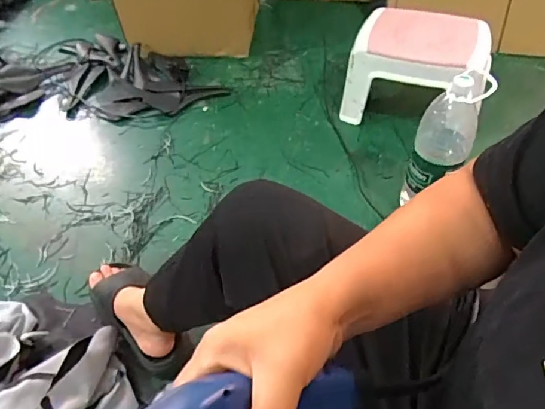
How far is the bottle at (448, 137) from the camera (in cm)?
90.1
